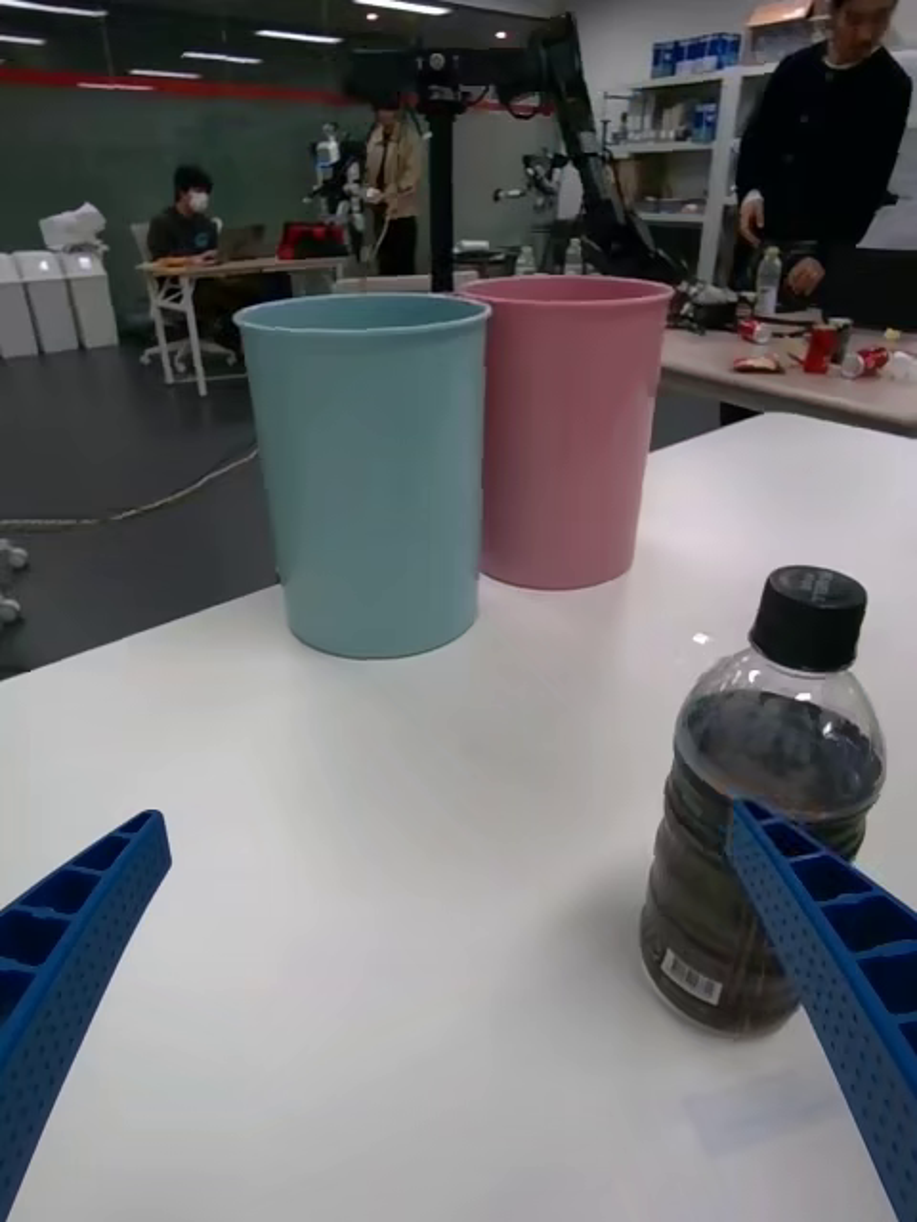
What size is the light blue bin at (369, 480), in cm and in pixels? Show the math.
True size: about 26.8 cm
Edge pixels: (362, 295), (376, 658)
Size in the image = sqrt((376 - 362)^2 + (658 - 295)^2) = 363 px
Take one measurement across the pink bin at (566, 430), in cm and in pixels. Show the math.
True size: about 26.8 cm
Edge pixels: (567, 275), (567, 589)
Size in the image = 589 - 275 = 314 px
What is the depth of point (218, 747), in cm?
45.2
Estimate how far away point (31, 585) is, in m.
2.540
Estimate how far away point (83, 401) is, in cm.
461.2
